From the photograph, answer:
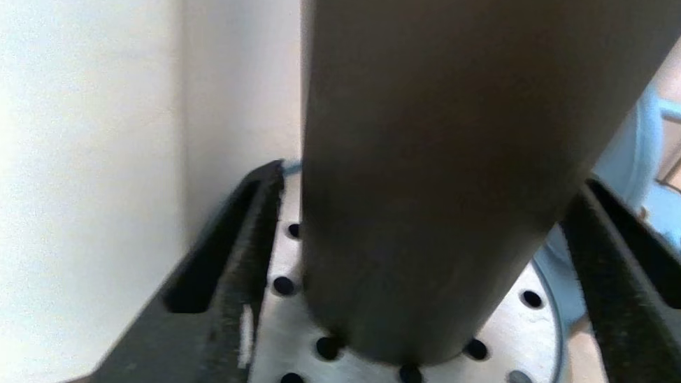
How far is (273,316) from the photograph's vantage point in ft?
0.374

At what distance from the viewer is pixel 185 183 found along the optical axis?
148 millimetres

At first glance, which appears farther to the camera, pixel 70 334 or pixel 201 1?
pixel 70 334

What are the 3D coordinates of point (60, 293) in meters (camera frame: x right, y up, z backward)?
(-0.086, -0.032, -0.145)

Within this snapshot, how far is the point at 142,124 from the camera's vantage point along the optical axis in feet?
0.418

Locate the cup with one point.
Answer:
[445,147]

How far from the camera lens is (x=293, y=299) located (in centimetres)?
11.7

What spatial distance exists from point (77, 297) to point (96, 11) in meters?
0.090

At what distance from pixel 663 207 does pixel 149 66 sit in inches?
46.90

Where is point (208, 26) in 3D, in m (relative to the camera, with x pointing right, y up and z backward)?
(-0.036, 0.045, -0.126)

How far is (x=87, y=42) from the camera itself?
109mm

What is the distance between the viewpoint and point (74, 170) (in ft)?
0.412

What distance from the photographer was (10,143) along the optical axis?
0.115 m

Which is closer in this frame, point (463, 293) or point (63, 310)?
point (463, 293)

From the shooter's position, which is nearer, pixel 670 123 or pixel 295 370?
pixel 295 370

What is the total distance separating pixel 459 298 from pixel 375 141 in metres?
0.046

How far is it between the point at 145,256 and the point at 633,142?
1.929ft

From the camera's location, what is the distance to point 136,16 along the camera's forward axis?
0.364ft
